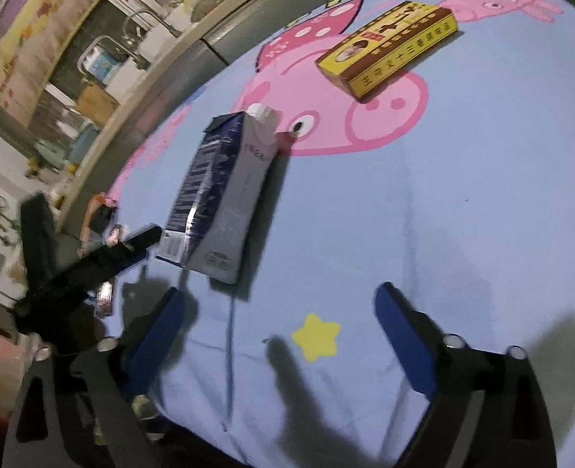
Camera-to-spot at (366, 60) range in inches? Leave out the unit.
5.7

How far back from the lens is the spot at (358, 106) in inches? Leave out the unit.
6.6

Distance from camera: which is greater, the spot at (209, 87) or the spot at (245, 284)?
spot at (209, 87)

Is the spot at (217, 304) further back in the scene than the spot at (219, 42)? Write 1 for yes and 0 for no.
0

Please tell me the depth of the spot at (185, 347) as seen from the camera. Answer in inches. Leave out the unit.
7.3

